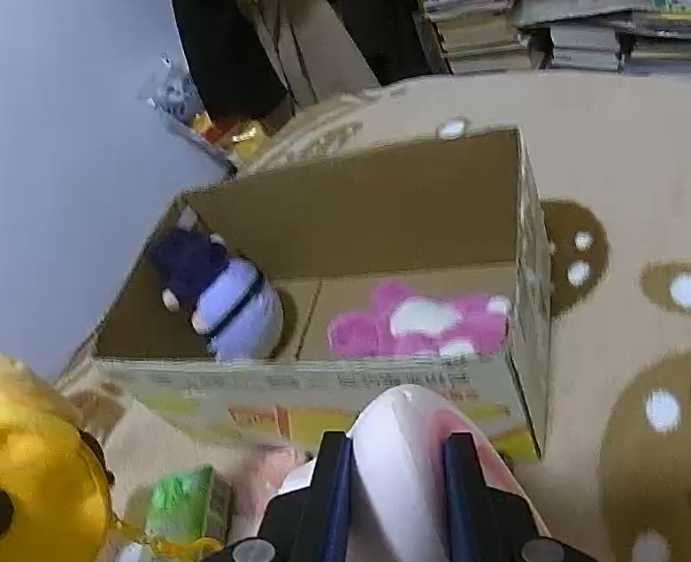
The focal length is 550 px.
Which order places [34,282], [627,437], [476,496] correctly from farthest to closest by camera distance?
[34,282] > [627,437] > [476,496]

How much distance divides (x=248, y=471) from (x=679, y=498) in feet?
0.80

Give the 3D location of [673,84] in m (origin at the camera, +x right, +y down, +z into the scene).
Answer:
(0.313, -0.197, 0.436)

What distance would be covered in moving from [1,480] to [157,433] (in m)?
0.24

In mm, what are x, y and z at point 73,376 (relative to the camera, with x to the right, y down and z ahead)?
(-282, 94, 507)

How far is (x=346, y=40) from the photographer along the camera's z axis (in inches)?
45.10

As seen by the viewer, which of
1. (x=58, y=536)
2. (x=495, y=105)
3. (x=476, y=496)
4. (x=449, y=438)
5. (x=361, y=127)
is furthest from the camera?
(x=361, y=127)

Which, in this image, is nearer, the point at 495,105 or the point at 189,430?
the point at 189,430

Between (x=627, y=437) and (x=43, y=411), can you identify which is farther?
(x=627, y=437)

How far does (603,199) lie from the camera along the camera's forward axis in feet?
1.19

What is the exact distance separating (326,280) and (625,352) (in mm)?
225

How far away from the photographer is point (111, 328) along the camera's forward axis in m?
0.31

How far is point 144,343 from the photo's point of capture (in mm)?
332

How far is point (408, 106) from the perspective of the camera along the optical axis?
0.59m

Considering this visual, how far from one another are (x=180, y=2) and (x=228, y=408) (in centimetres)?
106.3

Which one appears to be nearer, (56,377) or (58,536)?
(58,536)

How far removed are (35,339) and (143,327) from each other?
3.311 feet

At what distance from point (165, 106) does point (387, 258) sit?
1.02 metres

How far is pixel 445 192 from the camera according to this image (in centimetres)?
31.8

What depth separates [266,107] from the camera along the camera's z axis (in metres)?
1.21

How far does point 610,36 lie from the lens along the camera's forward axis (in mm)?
964

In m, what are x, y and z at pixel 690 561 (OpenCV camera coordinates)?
(0.157, 0.129, 0.190)

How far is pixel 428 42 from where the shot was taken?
3.839ft
